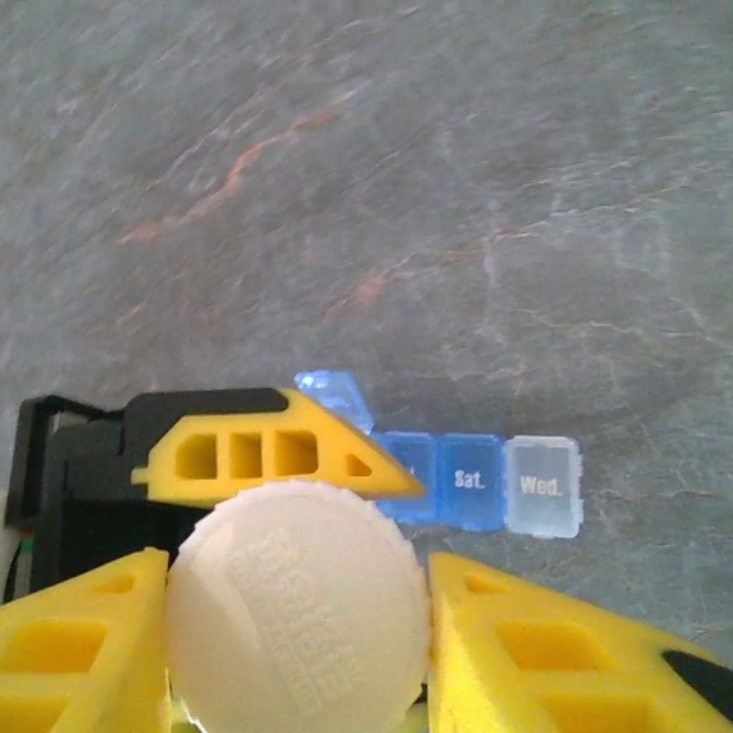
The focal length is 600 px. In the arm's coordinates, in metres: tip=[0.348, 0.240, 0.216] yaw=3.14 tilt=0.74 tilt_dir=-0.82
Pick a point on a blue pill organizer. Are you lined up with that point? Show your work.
Blue pill organizer: pixel (468, 480)
Where the gripper would land, going straight down: (304, 586)
Gap right in the image ≈ -0.027 m (as if seen from straight overhead; perspective puts the point's pixel right of the landing spot)
Gap up in the image ≈ -0.006 m (as if seen from straight overhead; perspective puts the point's pixel above the landing spot)
Image right, in the arm's axes = (cos(yaw), sin(yaw)) = (cos(3.14), sin(3.14)) = (-1.000, 0.002)
Image up, in the arm's axes = (-sin(yaw), cos(yaw)) = (-0.002, -1.000)
Move = gap right × image right + gap up × image up = -0.027 × (-1.000, 0.002) + (-0.006) × (-0.002, -1.000) = (0.027, 0.006) m
Goal = tip + move = (0.348, 0.240) + (0.027, 0.006) = (0.375, 0.246) m
Length of the move = √(0.027² + 0.006²) = 0.028 m
Lined up (within 0.02 m)? 0.028 ≥ 0.02, so no
